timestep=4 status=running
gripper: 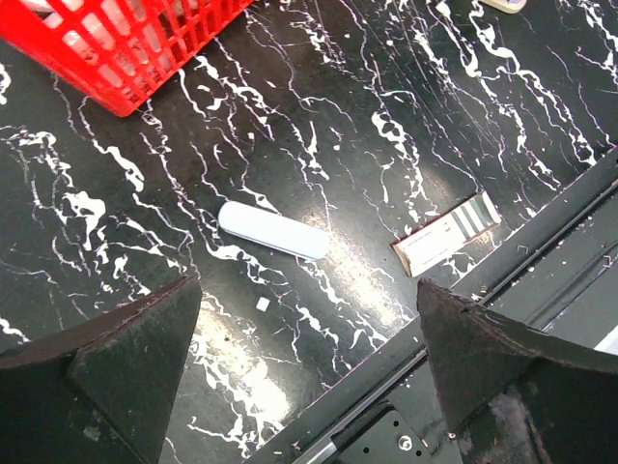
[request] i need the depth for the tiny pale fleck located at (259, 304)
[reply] 38.1 centimeters
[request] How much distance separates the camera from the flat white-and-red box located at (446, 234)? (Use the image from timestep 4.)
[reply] 40.2 centimeters
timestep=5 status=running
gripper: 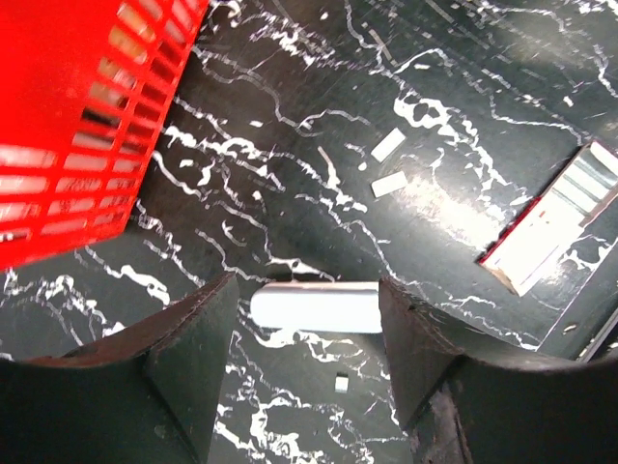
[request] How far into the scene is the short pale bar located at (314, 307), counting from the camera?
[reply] 26.9 centimeters
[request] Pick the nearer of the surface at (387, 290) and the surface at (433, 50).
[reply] the surface at (387, 290)
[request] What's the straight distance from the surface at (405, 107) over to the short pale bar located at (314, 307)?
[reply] 17.3 centimeters
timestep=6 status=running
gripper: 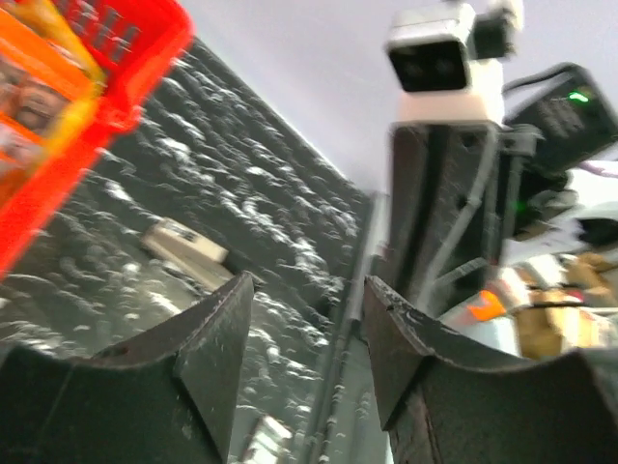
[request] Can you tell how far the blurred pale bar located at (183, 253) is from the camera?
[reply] 45.2 centimeters
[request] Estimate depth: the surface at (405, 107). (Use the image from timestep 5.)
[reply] 30.0 centimeters
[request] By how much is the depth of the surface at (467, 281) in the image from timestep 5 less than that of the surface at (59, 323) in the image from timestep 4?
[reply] 5.1 centimeters
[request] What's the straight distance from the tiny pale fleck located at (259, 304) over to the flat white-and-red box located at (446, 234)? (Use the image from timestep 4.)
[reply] 21.1 centimeters
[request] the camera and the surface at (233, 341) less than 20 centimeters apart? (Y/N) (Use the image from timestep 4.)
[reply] N
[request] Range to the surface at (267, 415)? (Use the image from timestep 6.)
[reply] 45.6 centimeters
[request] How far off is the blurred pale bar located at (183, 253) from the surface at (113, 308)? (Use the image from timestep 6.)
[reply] 9.7 centimeters
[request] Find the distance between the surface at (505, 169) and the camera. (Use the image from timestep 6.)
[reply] 21.3 centimeters
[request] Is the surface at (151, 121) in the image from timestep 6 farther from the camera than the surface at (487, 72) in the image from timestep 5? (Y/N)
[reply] Y
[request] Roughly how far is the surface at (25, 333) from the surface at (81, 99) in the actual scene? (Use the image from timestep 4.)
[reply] 23.0 centimeters
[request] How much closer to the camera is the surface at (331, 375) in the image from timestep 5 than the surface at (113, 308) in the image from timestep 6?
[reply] 7.7 centimeters
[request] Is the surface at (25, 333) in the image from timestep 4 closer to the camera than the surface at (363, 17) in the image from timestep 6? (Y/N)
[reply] Y
